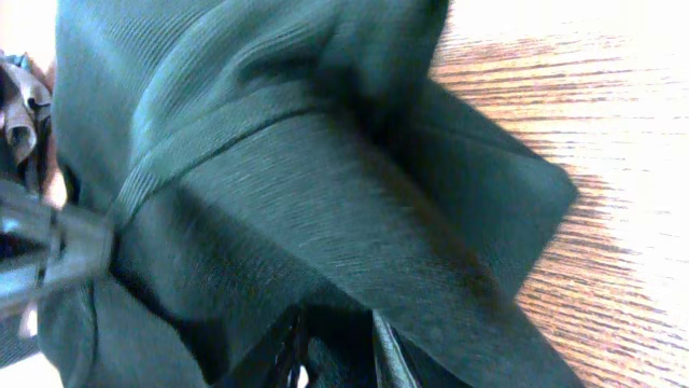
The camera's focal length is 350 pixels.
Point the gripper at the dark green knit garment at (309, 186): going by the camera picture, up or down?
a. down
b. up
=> b. up
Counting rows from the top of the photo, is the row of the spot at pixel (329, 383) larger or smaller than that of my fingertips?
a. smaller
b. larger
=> b. larger
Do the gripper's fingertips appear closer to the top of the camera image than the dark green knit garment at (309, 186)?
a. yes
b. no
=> b. no
